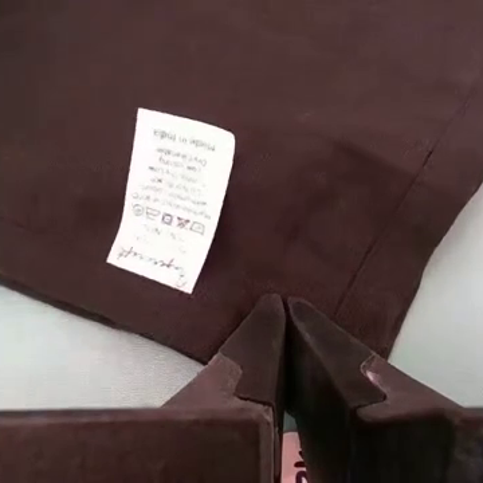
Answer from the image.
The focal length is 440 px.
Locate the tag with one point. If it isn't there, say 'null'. (169, 199)
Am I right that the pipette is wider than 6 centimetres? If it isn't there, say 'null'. null
